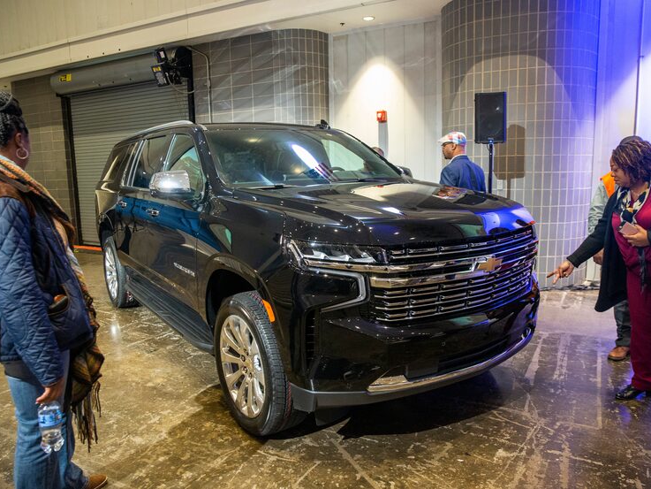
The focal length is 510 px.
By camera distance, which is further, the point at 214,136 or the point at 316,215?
the point at 214,136

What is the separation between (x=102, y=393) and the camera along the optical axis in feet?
11.4

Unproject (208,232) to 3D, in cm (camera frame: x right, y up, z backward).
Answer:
(-71, 7, -306)

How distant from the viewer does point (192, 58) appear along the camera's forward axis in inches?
339

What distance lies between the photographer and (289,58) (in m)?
7.66

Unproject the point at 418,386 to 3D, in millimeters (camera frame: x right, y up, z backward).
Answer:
(446, -684, -2422)

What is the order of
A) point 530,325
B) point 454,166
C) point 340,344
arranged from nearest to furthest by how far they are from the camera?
point 340,344
point 530,325
point 454,166

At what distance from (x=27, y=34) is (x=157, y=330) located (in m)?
8.75

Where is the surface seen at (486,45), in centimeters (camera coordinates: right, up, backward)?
(196, 242, -612)

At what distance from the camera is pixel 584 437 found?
283 cm

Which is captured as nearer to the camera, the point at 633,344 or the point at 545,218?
the point at 633,344

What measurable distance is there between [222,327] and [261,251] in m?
0.66

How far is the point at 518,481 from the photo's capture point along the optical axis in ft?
7.94

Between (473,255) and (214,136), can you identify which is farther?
(214,136)

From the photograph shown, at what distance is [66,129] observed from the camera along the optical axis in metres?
11.0

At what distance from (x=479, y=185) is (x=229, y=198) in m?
3.26

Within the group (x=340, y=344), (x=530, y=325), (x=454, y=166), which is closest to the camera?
(x=340, y=344)

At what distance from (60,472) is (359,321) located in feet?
4.74

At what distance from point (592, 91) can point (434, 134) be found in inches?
82.2

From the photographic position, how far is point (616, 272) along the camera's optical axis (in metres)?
3.26

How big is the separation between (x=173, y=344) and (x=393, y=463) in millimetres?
2515

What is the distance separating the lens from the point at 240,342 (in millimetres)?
2813

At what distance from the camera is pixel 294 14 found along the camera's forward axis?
6.91 metres
